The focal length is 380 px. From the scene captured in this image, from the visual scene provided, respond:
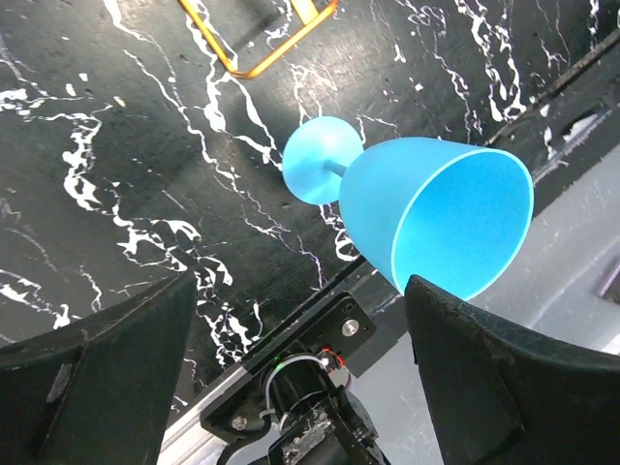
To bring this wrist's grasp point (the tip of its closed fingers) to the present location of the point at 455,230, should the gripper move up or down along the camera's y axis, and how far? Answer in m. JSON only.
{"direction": "up", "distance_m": 0.022}

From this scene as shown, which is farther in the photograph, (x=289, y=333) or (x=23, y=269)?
(x=289, y=333)

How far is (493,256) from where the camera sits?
0.204 meters

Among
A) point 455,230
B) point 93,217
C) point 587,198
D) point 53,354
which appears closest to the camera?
point 53,354

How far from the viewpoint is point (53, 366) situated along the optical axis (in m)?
0.066

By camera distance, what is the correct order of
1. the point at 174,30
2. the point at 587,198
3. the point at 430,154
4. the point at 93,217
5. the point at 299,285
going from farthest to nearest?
the point at 587,198, the point at 299,285, the point at 93,217, the point at 174,30, the point at 430,154

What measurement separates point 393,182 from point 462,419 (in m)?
0.103

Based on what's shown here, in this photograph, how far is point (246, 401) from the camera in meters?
0.388

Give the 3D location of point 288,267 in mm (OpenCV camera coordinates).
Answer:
(-13, 30, 348)

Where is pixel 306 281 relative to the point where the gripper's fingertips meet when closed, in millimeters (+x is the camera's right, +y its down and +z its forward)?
(5, 25, 212)

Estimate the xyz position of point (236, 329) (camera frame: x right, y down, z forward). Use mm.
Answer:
(-61, 88, 352)

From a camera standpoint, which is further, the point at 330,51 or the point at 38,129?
the point at 330,51

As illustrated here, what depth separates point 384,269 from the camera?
0.584ft

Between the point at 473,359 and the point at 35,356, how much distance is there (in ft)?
0.302

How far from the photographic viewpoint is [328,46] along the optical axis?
0.287 meters

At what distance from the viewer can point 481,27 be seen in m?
0.329

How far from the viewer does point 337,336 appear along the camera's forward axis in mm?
403

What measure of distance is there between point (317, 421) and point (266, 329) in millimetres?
108

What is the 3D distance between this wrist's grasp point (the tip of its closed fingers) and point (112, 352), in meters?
0.076

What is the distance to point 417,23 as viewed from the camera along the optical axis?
30.6 centimetres

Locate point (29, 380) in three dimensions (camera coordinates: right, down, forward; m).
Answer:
(-0.044, 0.023, 0.061)

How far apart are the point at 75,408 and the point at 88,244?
234 mm

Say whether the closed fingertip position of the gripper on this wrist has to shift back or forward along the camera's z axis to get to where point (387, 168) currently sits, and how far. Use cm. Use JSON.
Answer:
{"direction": "forward", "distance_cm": 3.2}

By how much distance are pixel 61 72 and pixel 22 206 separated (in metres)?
0.092

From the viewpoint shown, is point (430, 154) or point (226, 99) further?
point (226, 99)

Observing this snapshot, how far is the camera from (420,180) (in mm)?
161

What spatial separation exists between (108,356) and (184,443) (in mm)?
355
